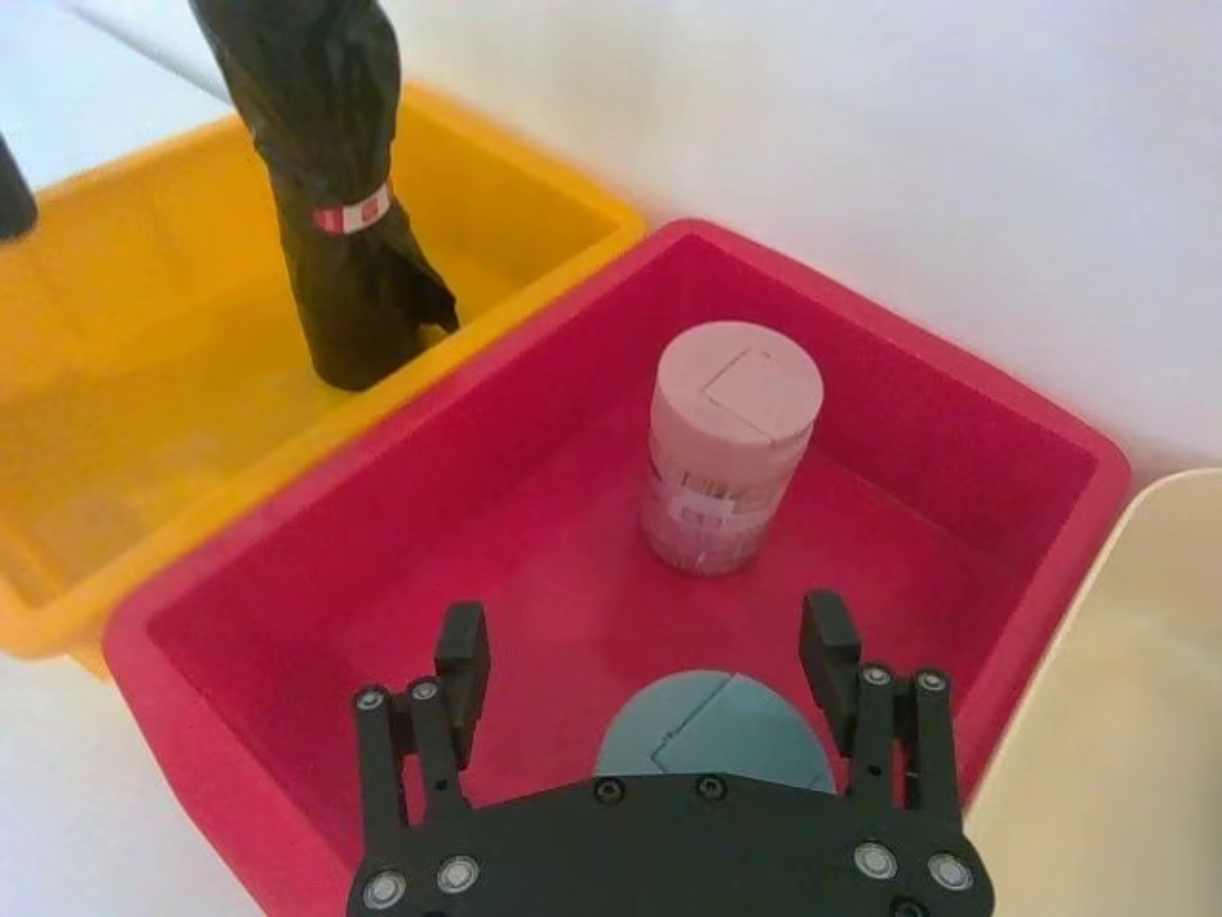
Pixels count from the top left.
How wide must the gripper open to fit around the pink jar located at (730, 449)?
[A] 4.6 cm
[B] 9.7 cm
A
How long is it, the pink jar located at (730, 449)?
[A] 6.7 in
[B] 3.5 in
B
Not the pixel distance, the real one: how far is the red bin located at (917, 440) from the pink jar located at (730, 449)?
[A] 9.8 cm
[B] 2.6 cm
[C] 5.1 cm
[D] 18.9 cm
A
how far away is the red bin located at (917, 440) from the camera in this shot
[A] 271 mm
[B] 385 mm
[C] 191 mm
A
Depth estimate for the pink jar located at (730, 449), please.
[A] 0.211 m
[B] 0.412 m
A
